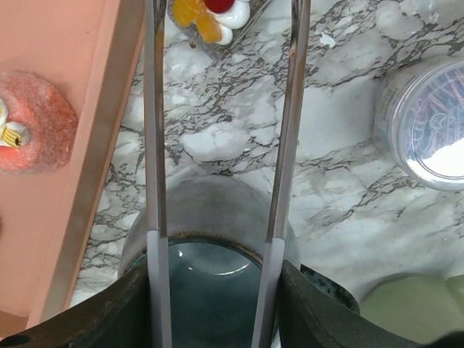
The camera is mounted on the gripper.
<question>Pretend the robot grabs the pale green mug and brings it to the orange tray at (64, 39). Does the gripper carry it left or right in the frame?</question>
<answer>Left</answer>
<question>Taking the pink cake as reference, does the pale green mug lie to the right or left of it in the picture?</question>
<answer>Right</answer>
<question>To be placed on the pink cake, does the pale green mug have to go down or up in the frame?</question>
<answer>Up</answer>
